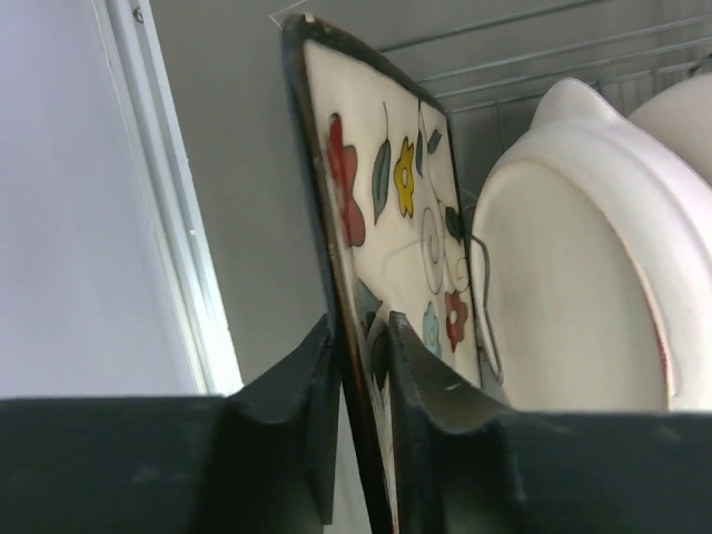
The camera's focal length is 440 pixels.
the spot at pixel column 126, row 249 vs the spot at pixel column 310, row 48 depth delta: 10.9in
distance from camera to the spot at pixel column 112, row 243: 13.9in
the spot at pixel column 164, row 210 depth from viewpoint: 15.1in
